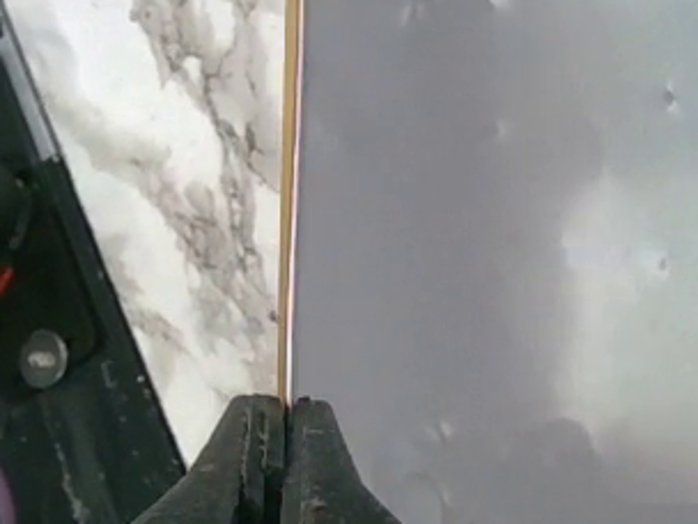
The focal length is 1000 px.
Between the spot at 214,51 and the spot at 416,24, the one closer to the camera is the spot at 416,24.
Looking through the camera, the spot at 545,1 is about 19.0cm away.
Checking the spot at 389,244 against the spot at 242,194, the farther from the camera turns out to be the spot at 242,194.
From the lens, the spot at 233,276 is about 47.1cm away.
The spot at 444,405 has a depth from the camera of 16.5cm.
